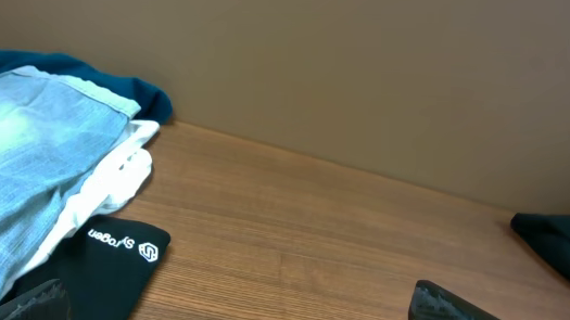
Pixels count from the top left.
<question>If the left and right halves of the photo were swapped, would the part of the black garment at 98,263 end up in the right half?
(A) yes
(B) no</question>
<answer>A</answer>
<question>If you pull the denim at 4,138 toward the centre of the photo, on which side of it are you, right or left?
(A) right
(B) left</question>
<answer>A</answer>
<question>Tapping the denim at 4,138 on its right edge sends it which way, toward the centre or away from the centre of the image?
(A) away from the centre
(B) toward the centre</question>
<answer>A</answer>
